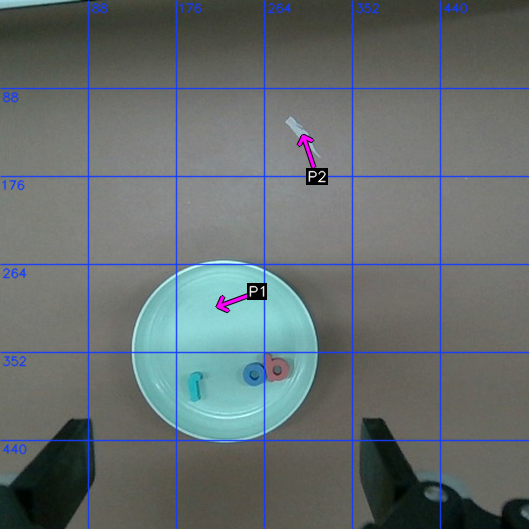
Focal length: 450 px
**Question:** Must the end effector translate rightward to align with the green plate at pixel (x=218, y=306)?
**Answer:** No

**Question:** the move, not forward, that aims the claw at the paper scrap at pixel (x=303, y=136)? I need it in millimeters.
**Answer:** right: 59 / up: 164

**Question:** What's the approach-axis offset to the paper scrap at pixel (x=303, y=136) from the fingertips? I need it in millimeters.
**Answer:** 338

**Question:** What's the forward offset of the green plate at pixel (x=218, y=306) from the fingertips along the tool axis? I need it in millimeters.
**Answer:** 335

